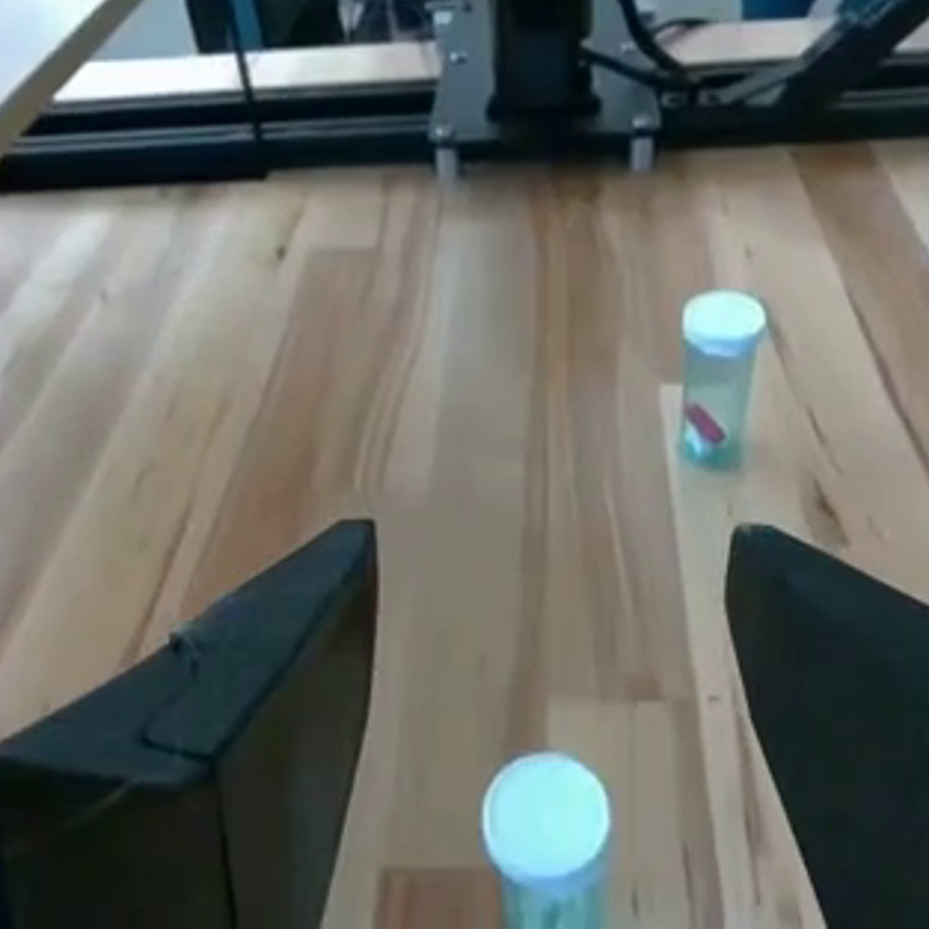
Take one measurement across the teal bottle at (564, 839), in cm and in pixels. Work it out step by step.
Actual size ~ 2.5 cm
Edges: (485, 839), (609, 839)
Apparent size = 609 - 485 = 124 px
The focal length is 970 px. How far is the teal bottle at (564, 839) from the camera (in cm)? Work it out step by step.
Depth = focal length * actual size / apparent size = 970 * 2.5 / 124 = 19.6 cm
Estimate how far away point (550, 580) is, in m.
0.32
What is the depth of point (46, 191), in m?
0.56
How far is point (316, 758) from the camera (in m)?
0.08
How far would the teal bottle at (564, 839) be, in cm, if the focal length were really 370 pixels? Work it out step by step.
Depth = focal length * actual size / apparent size = 370 * 2.5 / 124 = 7.5 cm
